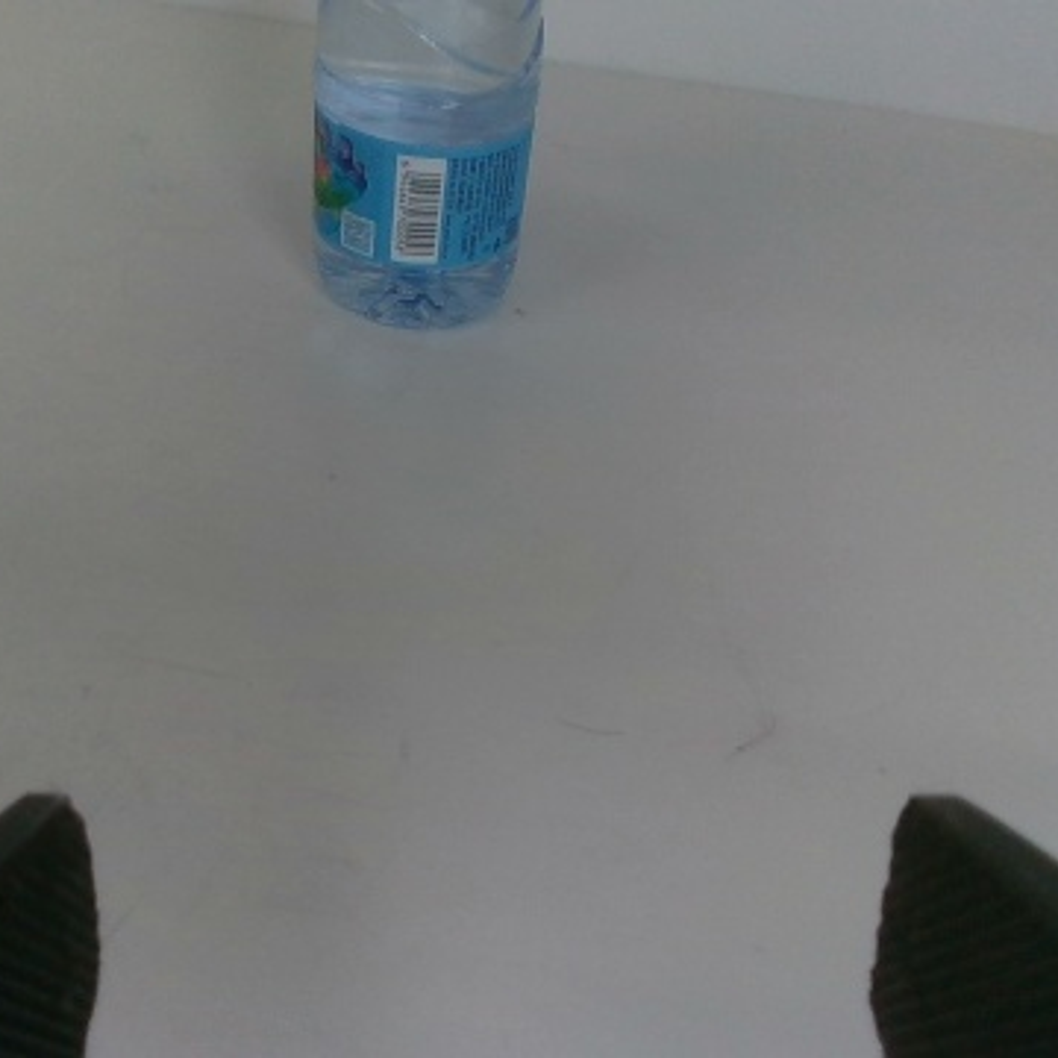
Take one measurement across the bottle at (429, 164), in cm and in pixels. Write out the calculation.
Real size: about 6.1 cm
Edges: (315, 164), (527, 164)
Apparent size = 527 - 315 = 212 px
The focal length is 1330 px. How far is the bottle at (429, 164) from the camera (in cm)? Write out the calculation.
Distance from the camera = focal length * real size / apparent size = 1330 * 6.1 / 212 = 38.3 cm
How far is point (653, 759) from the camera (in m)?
0.29
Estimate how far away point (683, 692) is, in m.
0.30
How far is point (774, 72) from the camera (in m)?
0.56
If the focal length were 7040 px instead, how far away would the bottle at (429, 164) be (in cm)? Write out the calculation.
Distance from the camera = focal length * real size / apparent size = 7040 * 6.1 / 212 = 202.6 cm
